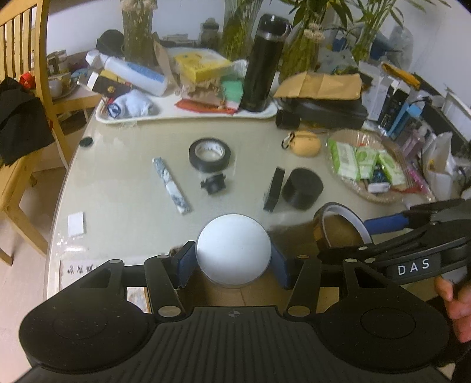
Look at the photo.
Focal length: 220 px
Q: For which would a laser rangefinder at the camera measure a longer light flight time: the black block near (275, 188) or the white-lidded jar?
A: the black block
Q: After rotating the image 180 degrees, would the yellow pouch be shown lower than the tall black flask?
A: no
